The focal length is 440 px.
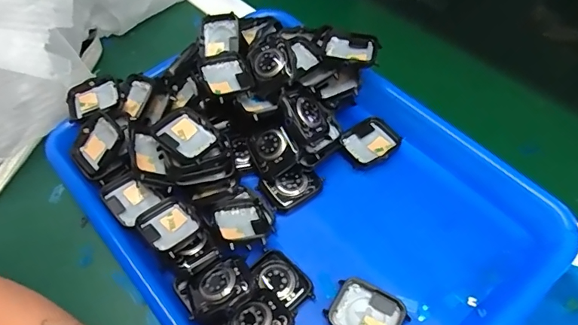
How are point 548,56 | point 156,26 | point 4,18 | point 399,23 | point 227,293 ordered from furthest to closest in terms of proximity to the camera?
1. point 548,56
2. point 399,23
3. point 156,26
4. point 4,18
5. point 227,293

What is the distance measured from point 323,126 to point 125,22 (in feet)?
0.85

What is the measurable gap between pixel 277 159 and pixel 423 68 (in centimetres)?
40.6

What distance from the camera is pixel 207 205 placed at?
0.32m

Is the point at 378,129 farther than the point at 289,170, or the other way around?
the point at 378,129

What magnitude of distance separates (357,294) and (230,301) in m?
0.09

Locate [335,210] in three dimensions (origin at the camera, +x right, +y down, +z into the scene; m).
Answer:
(0.036, 0.037, 0.341)

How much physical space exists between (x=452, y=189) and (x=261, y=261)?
15.3 centimetres

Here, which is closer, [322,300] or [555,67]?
[322,300]

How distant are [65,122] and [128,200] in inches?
3.66

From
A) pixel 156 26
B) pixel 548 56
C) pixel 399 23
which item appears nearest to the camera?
pixel 156 26

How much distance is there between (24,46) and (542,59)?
0.94 meters

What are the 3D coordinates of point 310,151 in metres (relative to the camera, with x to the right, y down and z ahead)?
(0.016, -0.008, 0.337)

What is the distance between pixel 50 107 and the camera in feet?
1.16

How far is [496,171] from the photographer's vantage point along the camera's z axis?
32.6 cm

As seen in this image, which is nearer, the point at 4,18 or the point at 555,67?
the point at 4,18

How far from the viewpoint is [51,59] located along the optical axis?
33.6cm

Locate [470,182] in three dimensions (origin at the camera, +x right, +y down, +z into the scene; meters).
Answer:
(0.134, 0.015, 0.331)

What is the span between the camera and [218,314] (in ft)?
0.87

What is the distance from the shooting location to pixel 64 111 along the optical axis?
361mm

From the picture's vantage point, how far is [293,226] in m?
0.33

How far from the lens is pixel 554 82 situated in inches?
36.87

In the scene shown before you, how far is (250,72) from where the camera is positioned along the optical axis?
13.77 inches
